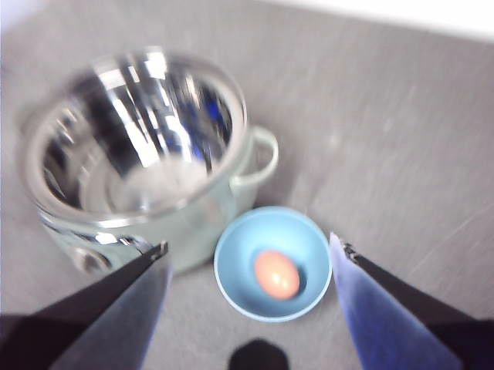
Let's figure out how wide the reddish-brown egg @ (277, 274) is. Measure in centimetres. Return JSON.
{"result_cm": 5.7}
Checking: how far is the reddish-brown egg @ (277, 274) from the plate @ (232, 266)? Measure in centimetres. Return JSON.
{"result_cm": 5.1}
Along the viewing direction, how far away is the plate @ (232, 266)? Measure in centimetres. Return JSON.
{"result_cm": 37.9}
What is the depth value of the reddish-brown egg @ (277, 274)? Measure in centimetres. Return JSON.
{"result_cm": 36.3}
